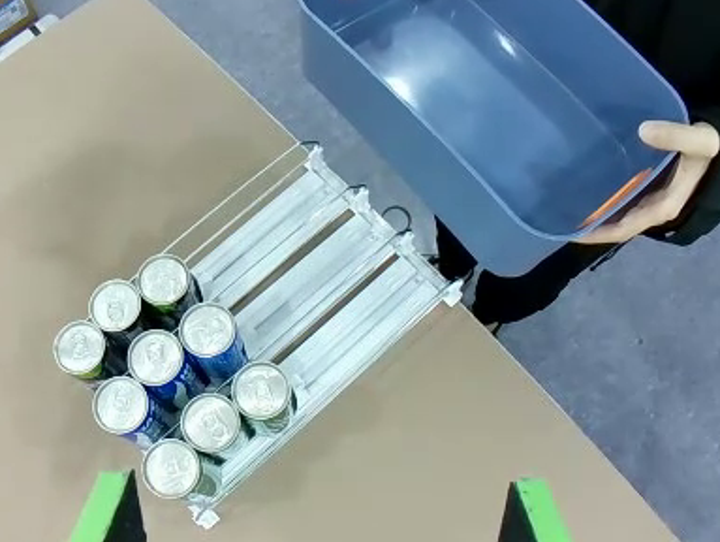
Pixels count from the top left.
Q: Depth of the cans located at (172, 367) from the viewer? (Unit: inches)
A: I'd estimate 22.6 in.
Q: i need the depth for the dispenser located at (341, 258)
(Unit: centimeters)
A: 77.0 cm from the camera.
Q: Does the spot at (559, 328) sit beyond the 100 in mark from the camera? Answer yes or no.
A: no
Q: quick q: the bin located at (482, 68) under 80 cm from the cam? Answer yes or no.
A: yes
